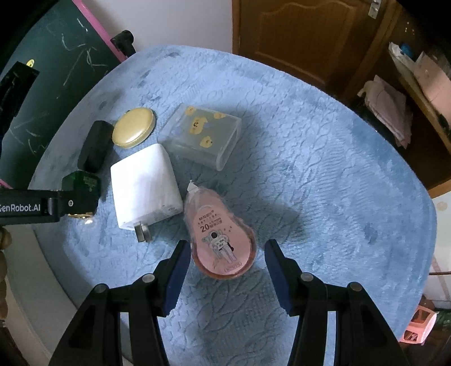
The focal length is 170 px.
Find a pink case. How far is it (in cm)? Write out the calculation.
Location: (223, 241)
Edge pixels: (184, 206), (246, 270)
Size in pixels = sqrt((246 - 184)^2 + (270 - 206)^2) = 89 px
True size ≈ 6.4 cm
Distance = focal length * true size / size in pixels = 170 * 6.4 / 89 = 12.2 cm
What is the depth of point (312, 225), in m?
0.131
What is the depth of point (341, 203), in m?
0.134
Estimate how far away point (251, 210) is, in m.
0.136
